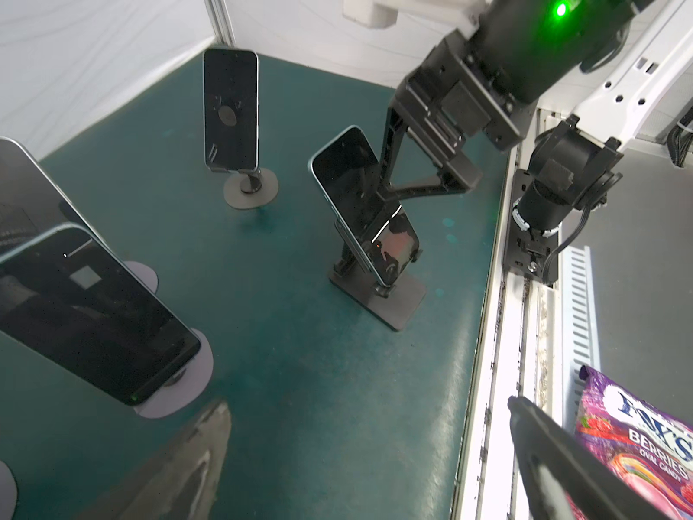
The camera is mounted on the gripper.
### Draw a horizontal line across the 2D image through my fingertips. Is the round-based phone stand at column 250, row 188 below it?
No.

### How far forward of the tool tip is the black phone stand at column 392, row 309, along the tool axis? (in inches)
Only counting the approach direction, the black phone stand at column 392, row 309 is forward of the fingertip plane by 8.8 inches.

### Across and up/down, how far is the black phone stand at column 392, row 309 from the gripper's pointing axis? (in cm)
To line the gripper up with the black phone stand at column 392, row 309 in its own frame, it should move 2.8 centimeters right and 13.2 centimeters down.

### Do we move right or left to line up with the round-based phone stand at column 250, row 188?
The side of the gripper that the round-based phone stand at column 250, row 188 is on is the left.

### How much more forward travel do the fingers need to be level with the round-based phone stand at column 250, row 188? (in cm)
Projected onto the approach axis, the distance from the fingertips to the round-based phone stand at column 250, row 188 comes to 37.7 centimeters.

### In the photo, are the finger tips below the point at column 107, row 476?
No.

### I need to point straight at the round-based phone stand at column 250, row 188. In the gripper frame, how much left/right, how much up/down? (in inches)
The in-plane displacement from the gripper axis to the round-based phone stand at column 250, row 188 amounts to 7.1 inches left and 1.4 inches down.

